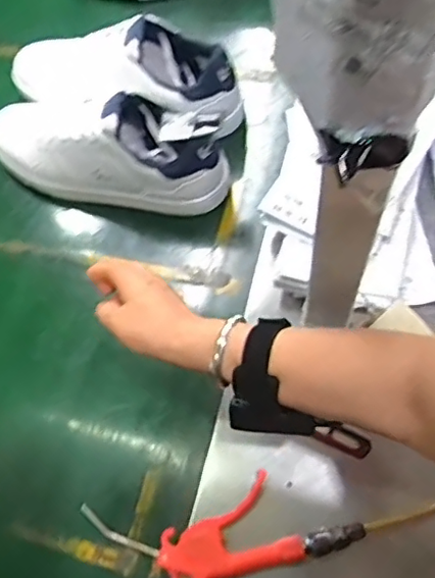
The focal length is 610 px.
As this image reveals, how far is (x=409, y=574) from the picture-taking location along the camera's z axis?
68.0 centimetres

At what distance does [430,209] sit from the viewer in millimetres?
663

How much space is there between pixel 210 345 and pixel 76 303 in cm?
29.0

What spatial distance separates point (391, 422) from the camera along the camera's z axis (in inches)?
14.97

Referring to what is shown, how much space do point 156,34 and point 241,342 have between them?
0.459 meters

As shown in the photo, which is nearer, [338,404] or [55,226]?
[338,404]

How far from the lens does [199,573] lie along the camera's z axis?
0.532m

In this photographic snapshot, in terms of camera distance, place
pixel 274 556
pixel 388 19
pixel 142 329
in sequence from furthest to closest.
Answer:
1. pixel 274 556
2. pixel 142 329
3. pixel 388 19

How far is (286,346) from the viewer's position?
0.426 m

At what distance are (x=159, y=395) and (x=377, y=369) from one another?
13.50 inches

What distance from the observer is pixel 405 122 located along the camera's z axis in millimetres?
285

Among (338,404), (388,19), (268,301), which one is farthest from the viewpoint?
(268,301)

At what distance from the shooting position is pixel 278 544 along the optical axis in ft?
1.764

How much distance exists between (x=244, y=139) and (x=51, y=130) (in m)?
0.247

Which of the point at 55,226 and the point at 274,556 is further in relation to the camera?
the point at 55,226

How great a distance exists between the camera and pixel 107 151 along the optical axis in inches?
26.43

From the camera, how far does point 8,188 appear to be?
80.0cm

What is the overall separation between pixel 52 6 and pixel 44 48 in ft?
0.475

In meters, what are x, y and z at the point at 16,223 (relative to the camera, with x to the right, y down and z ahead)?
(-0.258, -0.084, 0.781)

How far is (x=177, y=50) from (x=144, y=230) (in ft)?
0.739

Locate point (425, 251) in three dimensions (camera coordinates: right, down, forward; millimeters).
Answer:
(221, -40, 652)

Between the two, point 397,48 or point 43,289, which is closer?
point 397,48

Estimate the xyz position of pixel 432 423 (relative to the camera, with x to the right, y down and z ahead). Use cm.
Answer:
(12.8, 8.0, 35.9)
